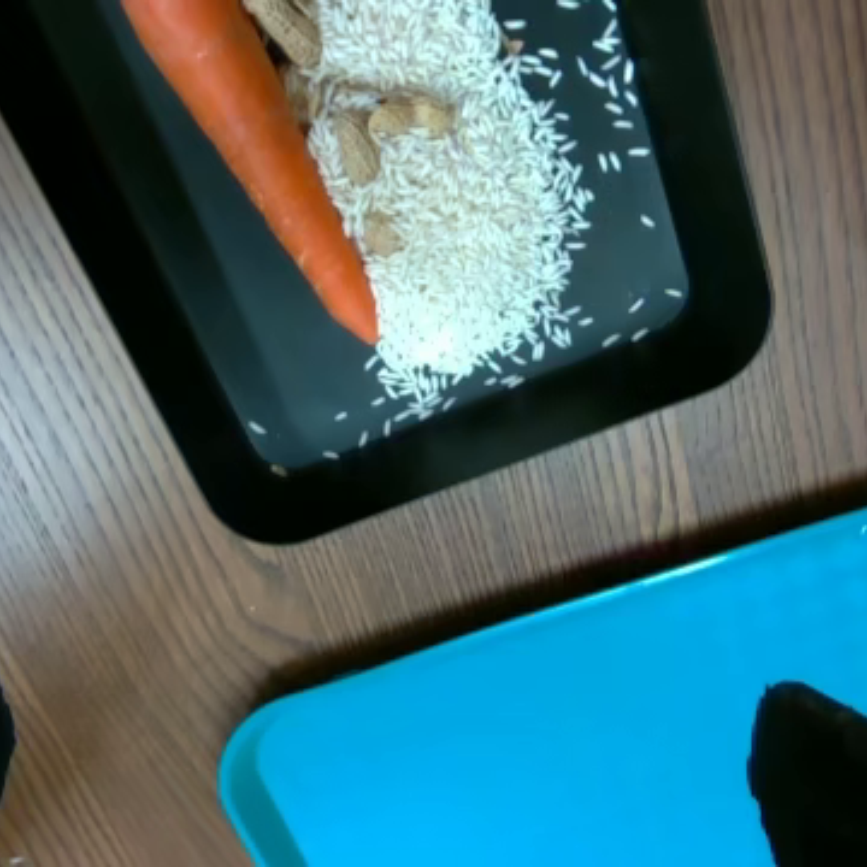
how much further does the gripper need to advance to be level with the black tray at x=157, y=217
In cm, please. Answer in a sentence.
The gripper's remaining advance to be level with the black tray at x=157, y=217 is 19.4 centimeters.
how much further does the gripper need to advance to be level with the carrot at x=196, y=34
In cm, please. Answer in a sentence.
The gripper's remaining advance to be level with the carrot at x=196, y=34 is 17.1 centimeters.
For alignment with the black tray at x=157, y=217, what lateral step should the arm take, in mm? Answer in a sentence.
To be in line with the black tray at x=157, y=217, the fingertips should slide 75 millimeters to the left.
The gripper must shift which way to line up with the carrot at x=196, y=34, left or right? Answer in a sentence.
Aligning the TCP with the carrot at x=196, y=34 requires a shift to the left.
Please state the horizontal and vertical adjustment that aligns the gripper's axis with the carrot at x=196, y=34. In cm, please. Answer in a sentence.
In the tool frame, pointing the fingers straight at the carrot at x=196, y=34 calls for a shift of 5.2 centimeters to the left and 7.7 centimeters up.
